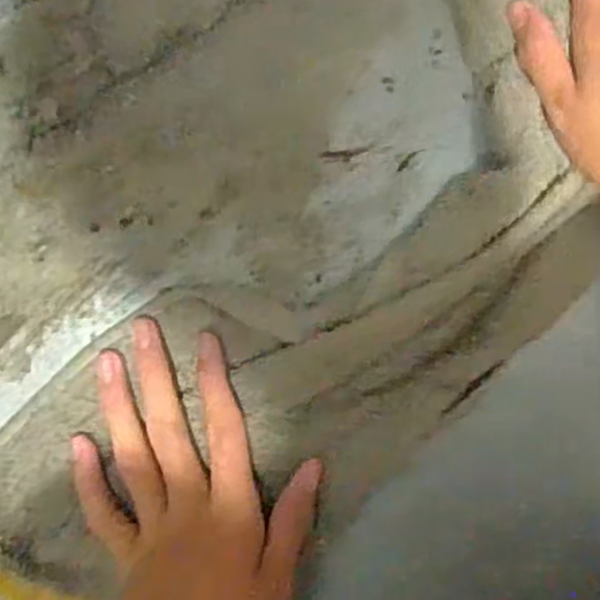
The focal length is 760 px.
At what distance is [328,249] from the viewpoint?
0.378m

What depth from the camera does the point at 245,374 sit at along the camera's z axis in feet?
1.223

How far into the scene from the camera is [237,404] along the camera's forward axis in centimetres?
37.1

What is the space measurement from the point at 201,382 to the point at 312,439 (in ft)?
0.200

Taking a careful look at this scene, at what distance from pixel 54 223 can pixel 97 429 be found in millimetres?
100

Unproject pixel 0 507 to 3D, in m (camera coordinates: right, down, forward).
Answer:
(-0.140, 0.097, 0.379)

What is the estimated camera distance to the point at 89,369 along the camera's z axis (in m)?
0.374

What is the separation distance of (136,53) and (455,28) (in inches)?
6.03

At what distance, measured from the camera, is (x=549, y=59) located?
342mm

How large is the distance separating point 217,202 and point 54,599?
0.677 feet

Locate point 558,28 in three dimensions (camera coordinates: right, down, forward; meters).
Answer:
(0.123, -0.129, 0.345)

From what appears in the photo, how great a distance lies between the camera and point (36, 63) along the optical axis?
1.090ft

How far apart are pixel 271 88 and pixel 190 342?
12.9cm

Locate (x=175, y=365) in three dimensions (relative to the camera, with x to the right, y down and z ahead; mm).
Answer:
(-58, 30, 370)

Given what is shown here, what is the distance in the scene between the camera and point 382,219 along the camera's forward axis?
37.7 cm

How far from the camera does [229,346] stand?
0.371m

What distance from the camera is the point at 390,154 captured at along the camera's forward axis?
1.228 ft

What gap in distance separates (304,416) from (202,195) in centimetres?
11.8
